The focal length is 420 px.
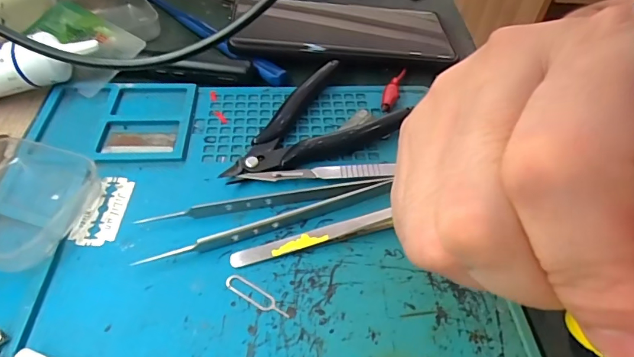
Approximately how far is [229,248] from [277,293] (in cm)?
3.3

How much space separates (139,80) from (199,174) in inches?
3.76

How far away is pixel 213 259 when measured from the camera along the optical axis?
0.647ft

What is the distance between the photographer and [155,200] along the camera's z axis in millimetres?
219

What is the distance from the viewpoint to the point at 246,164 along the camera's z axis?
9.04 inches

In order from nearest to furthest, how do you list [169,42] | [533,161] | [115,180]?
[533,161], [115,180], [169,42]

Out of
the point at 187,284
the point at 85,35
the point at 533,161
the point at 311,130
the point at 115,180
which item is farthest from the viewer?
the point at 85,35

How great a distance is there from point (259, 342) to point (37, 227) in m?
0.120

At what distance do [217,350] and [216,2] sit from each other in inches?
11.73

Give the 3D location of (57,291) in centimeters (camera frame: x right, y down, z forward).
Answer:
(-11.3, 4.9, 18.4)

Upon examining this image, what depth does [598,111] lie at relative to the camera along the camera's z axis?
0.232 ft

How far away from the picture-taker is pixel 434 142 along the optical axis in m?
0.108

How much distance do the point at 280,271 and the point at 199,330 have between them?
0.043 m

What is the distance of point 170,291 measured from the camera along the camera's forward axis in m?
0.186

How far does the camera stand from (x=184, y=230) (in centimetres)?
20.6

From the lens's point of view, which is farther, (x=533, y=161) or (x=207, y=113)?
(x=207, y=113)

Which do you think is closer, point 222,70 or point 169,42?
point 222,70

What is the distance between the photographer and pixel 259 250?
20.0cm

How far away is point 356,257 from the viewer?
0.202 m

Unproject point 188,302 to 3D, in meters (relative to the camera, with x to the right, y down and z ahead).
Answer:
(-0.056, 0.054, 0.183)

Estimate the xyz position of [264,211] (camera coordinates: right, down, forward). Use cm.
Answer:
(-2.7, 1.7, 21.8)

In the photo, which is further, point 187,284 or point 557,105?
point 187,284
